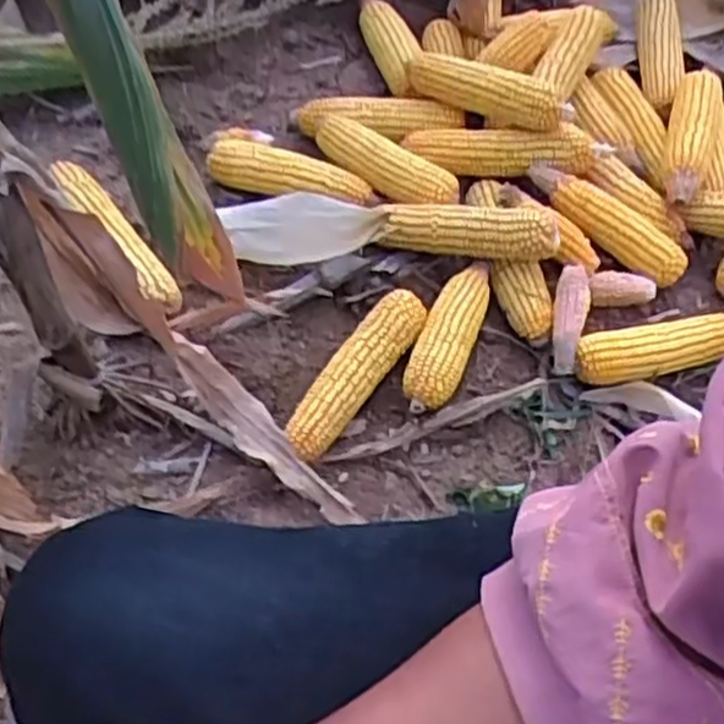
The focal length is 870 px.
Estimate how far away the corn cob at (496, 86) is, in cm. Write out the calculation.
Edges: (408, 71), (563, 111)
Physical size ≈ 18.6 cm
Apparent size = sqrt((563 - 408)^2 + (111 - 71)^2) = 160 px
Depth = focal length * physical size / apparent size = 870 * 18.6 / 160 = 101.1 cm
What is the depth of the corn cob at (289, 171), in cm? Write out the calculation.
Edges: (205, 162), (372, 190)
Physical size ≈ 19.4 cm
Apparent size = sqrt((372 - 205)^2 + (190 - 162)^2) = 169 px
Depth = focal length * physical size / apparent size = 870 * 19.4 / 169 = 99.9 cm
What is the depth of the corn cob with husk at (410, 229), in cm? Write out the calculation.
Edges: (226, 231), (557, 224)
Physical size ≈ 34.9 cm
Apparent size = sqrt((557 - 226)^2 + (231 - 224)^2) = 331 px
Depth = focal length * physical size / apparent size = 870 * 34.9 / 331 = 91.7 cm
